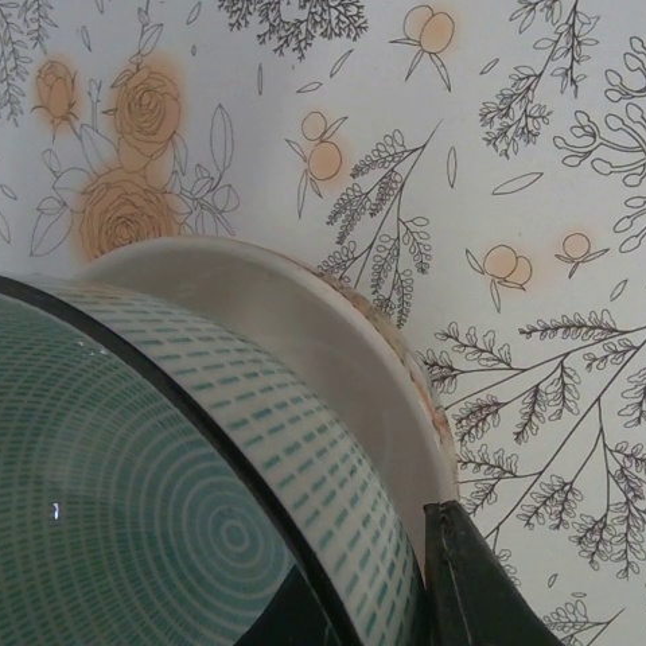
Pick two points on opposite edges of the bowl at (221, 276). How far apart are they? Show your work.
Real size ~ 10.9 cm
Edges: (161, 238), (455, 483)
Apparent size = sqrt((455 - 161)**2 + (483 - 238)**2) = 383 px
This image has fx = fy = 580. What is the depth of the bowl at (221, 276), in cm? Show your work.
Depth = focal length * real size / apparent size = 580 * 10.9 / 383 = 16.5 cm
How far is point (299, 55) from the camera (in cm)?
17.3
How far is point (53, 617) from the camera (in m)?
0.121
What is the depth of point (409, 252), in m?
0.169
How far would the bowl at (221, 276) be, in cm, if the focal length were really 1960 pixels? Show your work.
Depth = focal length * real size / apparent size = 1960 * 10.9 / 383 = 55.8 cm
